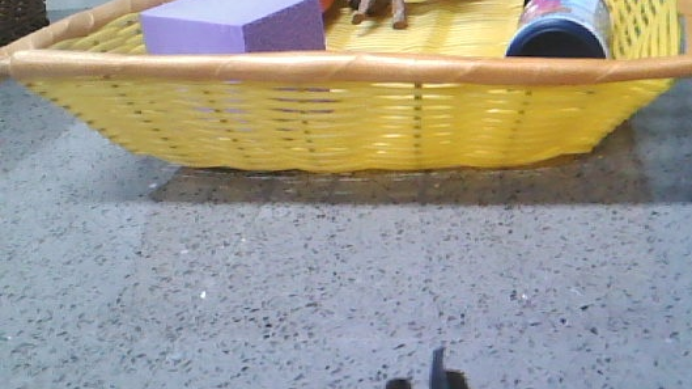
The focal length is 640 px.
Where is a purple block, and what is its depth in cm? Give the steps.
Position in the image: (225, 18)
Endpoints: (140, 21), (321, 17)
Apparent span = √((321 - 140)² + (21 - 17)²) = 181 px
Actual span ≈ 8.2 cm
Depth = focal length · actual span / apparent span = 640 · 8.2 / 181 = 29.0 cm
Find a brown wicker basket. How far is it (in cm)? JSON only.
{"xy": [18, 12], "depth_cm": 52.8}
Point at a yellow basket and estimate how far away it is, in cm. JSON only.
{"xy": [428, 94], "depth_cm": 24.1}
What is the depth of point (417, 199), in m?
0.282
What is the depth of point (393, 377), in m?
0.198
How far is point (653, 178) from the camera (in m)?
0.280
